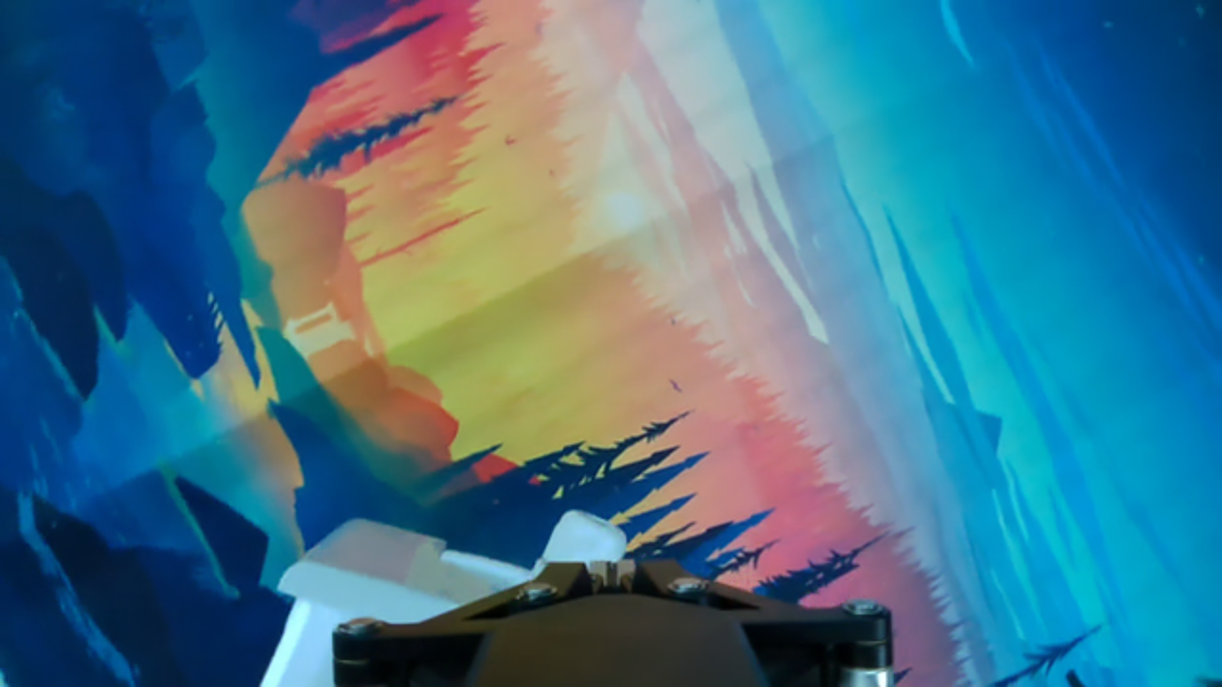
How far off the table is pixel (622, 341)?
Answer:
Its height is 0.0 centimetres.
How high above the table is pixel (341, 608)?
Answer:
Its height is 18.8 centimetres.
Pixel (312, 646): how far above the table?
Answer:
Its height is 18.5 centimetres.
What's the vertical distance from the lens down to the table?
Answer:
The camera is at 46.1 centimetres.
